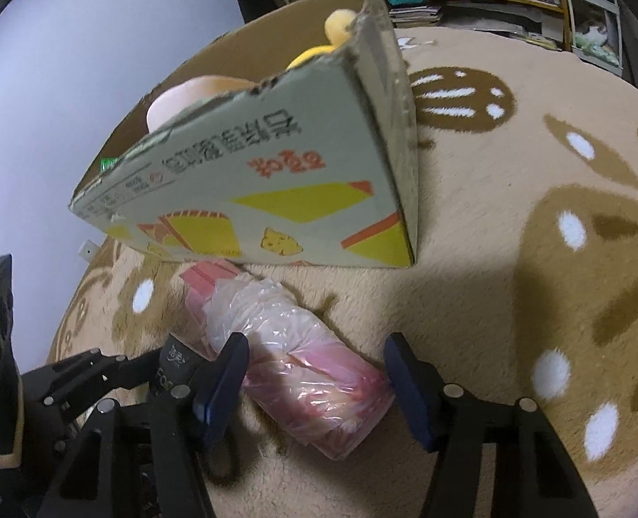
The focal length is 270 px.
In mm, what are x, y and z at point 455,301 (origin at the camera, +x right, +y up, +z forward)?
(63, -19, 114)

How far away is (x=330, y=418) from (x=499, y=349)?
0.257ft

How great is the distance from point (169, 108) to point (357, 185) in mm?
87

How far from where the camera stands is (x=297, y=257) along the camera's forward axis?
5.78 inches

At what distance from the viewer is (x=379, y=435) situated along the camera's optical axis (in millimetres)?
99

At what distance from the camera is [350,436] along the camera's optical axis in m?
0.089

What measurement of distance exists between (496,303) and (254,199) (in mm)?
114

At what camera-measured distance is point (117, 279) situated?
261 mm

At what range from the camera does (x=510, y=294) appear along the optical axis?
10.3 centimetres

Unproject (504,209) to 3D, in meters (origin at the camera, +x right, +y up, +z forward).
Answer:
(0.101, 0.028, 0.121)

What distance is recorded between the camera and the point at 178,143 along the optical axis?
0.073 meters

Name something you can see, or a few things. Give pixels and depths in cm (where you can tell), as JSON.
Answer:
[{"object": "beige carpet", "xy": [537, 195], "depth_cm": 11.4}, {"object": "pink roll", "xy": [309, 372], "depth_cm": 10.5}, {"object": "yellow plush", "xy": [340, 24]}, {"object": "open cardboard box", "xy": [273, 187], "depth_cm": 9.2}]

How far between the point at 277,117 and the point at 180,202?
0.240 ft

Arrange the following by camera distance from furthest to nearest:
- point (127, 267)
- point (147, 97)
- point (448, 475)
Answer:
1. point (127, 267)
2. point (147, 97)
3. point (448, 475)

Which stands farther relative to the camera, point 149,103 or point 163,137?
point 149,103

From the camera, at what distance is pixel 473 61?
194 millimetres

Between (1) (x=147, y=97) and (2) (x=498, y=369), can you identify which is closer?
(2) (x=498, y=369)

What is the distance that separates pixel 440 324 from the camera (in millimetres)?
113
